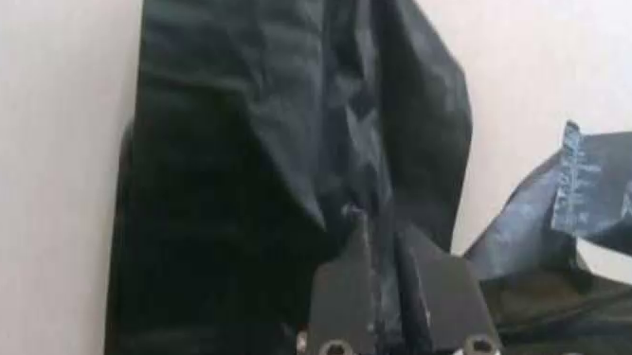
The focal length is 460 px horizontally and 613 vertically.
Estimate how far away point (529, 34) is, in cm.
47.6
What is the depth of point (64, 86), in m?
0.33
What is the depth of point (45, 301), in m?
0.34
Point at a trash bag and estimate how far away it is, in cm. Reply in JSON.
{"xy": [304, 108], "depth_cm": 32.3}
